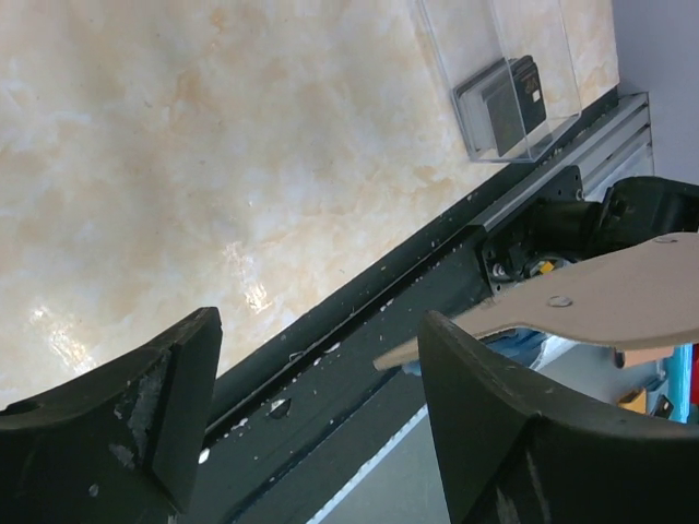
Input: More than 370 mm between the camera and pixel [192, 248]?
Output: no
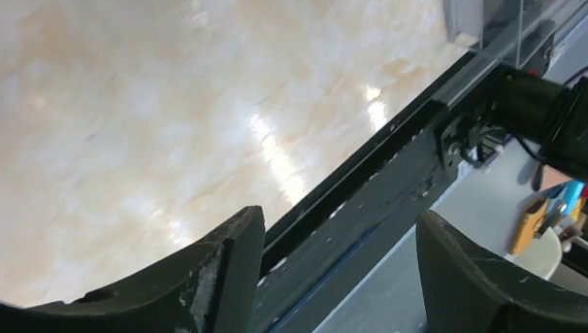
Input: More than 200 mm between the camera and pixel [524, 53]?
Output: yes
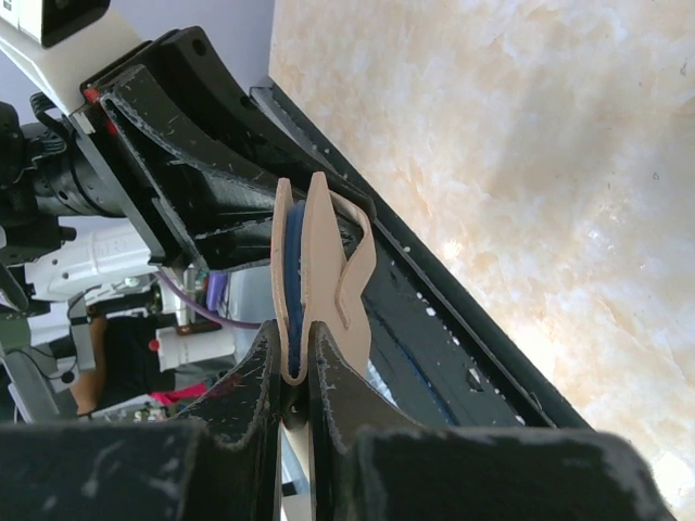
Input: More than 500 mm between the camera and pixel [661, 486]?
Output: no
